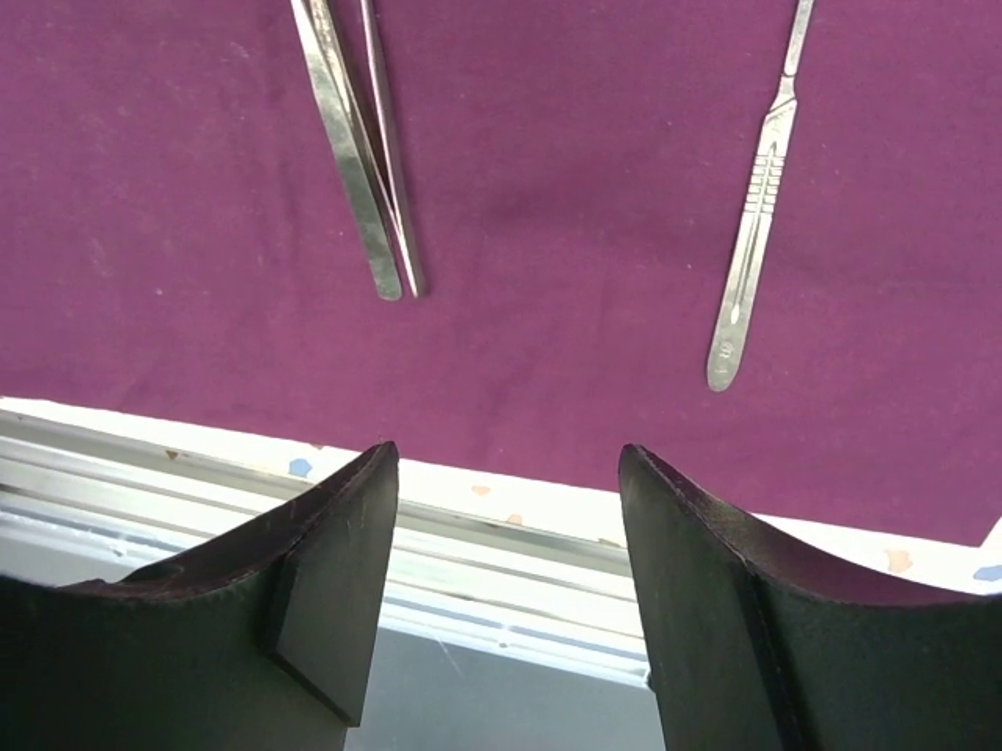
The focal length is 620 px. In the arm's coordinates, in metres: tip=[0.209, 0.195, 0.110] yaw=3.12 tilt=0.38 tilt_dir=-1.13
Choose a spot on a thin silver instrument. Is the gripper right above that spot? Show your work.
Thin silver instrument: pixel (378, 199)
Going straight down, the gripper lands at: (556, 299)
Offset right in the picture ≈ -0.065 m
Offset up in the picture ≈ 0.036 m
Picture right, in the arm's axes = (cos(yaw), sin(yaw)) = (cos(3.12), sin(3.12)) = (-1.000, 0.022)
Picture up, in the arm's axes = (-sin(yaw), cos(yaw)) = (-0.022, -1.000)
Move = offset right × picture right + offset up × picture up = -0.065 × (-1.000, 0.022) + 0.036 × (-0.022, -1.000) = (0.064, -0.037) m
New position = tip + move = (0.209, 0.195) + (0.064, -0.037) = (0.273, 0.158) m
Distance to move = √(0.064² + (-0.037)²) = 0.074 m
Lined up (within 0.02 m)? 0.074 ≥ 0.02, so no
